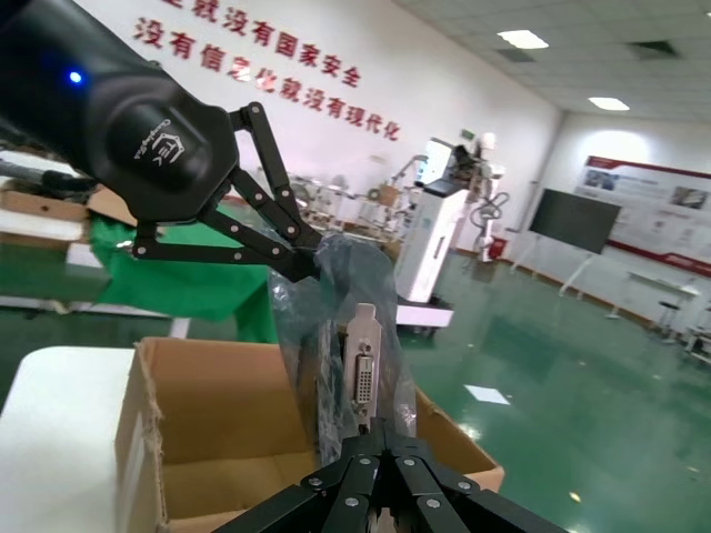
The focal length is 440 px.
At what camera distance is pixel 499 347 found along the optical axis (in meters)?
3.61

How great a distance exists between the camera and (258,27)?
5.29 meters

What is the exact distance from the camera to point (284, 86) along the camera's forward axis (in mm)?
5596

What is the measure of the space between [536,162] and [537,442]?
5.98 metres

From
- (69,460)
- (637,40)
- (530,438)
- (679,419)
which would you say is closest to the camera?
(69,460)

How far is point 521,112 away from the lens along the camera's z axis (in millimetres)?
6921

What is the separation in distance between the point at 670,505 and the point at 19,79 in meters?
2.85

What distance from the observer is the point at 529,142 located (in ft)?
23.31

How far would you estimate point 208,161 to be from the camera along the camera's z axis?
0.23m

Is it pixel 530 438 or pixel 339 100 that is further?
pixel 339 100

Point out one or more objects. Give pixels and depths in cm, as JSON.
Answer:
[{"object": "graphics card", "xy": [361, 372], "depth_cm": 17.9}]

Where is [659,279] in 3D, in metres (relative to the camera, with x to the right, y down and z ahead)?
(4.048, 0.132, 5.784)

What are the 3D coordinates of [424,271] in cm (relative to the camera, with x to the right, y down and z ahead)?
(48.5, 1.5, 315.4)

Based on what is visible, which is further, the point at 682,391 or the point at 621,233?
the point at 621,233

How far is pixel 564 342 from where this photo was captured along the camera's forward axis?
14.197 ft

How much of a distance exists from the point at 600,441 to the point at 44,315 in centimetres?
309.4

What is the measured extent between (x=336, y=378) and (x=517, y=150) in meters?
7.62

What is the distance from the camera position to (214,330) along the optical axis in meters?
2.41
